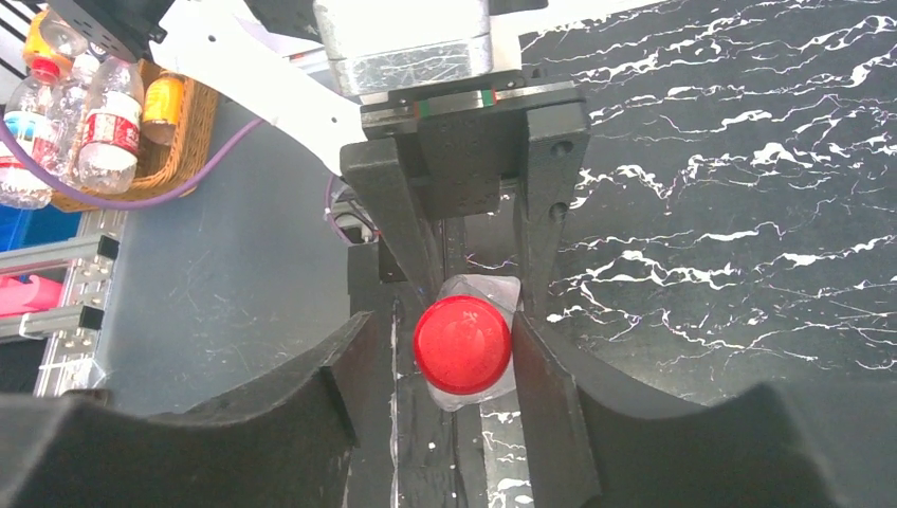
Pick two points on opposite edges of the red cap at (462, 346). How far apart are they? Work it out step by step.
Real size ~ 3.0 cm
Edges: (462, 295), (462, 394)
Size in pixels = 394 - 295 = 99 px
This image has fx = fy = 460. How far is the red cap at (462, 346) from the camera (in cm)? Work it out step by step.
Depth = focal length * real size / size in pixels = 460 * 3.0 / 99 = 13.9 cm
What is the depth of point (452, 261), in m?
0.54
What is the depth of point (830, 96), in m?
0.51
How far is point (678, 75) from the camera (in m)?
0.57
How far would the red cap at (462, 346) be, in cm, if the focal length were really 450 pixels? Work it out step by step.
Depth = focal length * real size / size in pixels = 450 * 3.0 / 99 = 13.6 cm
